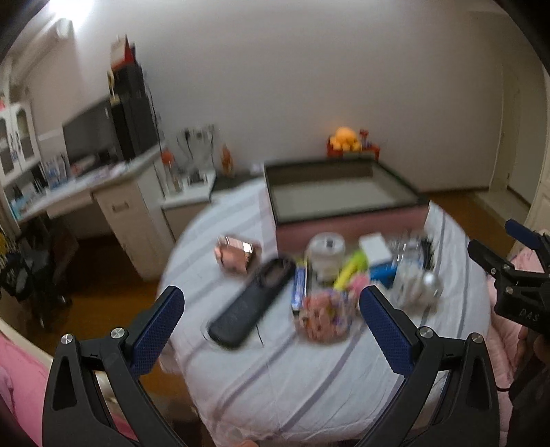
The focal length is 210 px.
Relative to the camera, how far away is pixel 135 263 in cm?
114.2

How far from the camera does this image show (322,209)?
0.383 m

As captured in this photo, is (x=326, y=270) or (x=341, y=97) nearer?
(x=326, y=270)

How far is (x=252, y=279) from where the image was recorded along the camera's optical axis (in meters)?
0.258

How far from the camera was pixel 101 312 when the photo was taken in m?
0.978

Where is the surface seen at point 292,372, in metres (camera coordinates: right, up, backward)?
(0.021, -0.137, -0.164)

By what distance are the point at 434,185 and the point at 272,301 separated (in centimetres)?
215.7

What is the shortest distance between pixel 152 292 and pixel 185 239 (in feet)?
3.448

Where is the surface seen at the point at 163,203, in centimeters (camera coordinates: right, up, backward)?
(-61.0, 13.1, -110.8)

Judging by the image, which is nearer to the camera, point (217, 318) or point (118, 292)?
point (217, 318)

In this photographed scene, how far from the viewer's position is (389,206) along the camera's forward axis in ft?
0.905

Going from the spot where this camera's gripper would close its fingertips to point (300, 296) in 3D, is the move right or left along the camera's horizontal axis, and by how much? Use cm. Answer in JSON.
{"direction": "right", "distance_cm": 3.5}

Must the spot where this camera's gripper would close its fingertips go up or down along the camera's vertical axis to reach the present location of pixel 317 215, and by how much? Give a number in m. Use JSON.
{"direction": "up", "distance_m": 0.049}

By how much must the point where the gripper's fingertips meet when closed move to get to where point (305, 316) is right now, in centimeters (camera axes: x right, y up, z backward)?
(3.5, -5.2, -5.7)

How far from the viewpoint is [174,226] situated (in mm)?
1189

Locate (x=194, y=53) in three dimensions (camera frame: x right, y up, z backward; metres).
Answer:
(-0.464, 1.067, -0.920)

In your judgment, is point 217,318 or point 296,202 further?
point 296,202

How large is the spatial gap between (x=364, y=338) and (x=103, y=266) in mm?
1881

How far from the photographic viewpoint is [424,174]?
4.958 ft

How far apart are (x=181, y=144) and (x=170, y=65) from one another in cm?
57.1

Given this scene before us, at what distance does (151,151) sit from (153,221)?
1.385 ft

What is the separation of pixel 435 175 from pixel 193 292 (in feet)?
7.156

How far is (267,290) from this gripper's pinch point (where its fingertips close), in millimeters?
118

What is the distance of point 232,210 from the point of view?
41.5 cm

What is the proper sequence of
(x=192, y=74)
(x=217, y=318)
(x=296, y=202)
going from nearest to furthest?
(x=217, y=318) → (x=296, y=202) → (x=192, y=74)

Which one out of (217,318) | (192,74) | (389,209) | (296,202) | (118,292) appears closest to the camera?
(217,318)

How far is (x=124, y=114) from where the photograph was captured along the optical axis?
0.808 metres
